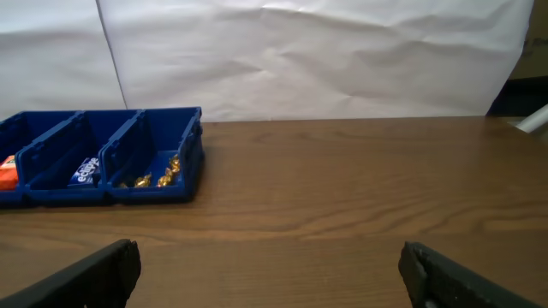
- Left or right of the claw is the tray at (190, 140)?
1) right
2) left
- 2
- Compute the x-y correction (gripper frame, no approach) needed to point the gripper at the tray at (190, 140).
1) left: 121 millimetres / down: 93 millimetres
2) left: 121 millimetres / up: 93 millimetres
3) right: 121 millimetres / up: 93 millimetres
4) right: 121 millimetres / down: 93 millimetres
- 1
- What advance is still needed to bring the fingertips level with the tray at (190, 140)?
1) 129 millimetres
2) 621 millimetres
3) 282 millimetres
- 3
